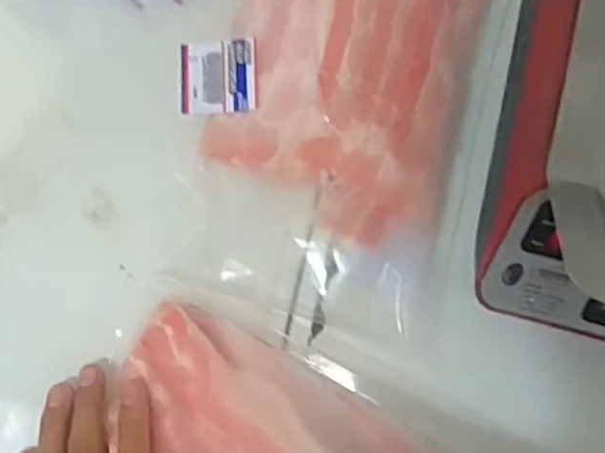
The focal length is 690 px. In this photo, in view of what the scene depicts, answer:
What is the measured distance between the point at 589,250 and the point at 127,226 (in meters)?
0.267

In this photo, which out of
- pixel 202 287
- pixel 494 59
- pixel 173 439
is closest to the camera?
pixel 173 439

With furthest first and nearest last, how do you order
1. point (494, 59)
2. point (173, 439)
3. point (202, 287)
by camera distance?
point (494, 59) → point (202, 287) → point (173, 439)

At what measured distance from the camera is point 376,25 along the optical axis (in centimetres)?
46.7

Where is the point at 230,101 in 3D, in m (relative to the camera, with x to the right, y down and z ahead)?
(-0.049, -0.080, 0.446)

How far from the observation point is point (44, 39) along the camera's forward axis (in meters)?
0.449

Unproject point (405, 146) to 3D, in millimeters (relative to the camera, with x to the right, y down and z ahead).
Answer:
(64, -51, 456)

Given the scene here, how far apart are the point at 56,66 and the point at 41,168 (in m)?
0.070

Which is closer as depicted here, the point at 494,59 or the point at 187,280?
the point at 187,280

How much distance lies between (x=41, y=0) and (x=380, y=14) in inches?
8.89

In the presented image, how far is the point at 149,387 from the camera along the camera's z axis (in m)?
0.395

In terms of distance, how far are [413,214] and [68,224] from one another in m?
0.224

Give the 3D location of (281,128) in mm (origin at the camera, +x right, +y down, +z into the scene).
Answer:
(-16, -63, 448)

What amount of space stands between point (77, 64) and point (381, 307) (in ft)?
0.841

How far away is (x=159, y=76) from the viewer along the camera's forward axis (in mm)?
451

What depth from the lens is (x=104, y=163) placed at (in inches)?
17.43

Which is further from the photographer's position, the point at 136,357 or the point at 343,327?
the point at 343,327

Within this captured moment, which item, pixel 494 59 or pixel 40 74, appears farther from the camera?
pixel 494 59

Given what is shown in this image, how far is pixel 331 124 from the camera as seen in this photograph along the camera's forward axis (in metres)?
0.438

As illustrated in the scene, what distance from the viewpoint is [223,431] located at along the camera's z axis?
0.387m

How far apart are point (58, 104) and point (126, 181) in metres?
0.070

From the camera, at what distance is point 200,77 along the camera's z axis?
1.479 feet

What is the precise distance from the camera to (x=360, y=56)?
18.00 inches
